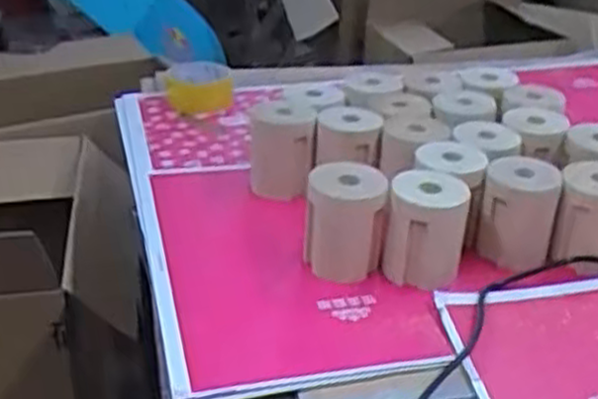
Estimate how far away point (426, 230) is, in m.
0.773
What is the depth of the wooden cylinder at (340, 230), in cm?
81.8
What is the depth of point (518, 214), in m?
0.807
